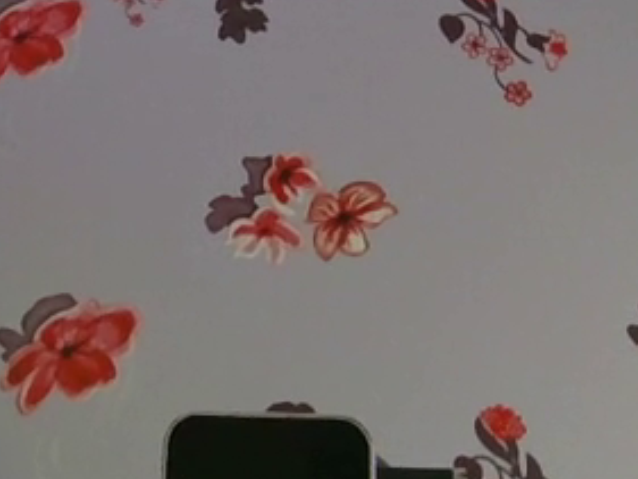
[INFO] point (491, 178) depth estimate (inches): 27.2
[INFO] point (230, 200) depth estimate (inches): 27.7
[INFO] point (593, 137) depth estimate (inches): 27.2
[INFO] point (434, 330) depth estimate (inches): 26.4
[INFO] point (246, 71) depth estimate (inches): 28.5
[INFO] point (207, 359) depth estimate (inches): 26.7
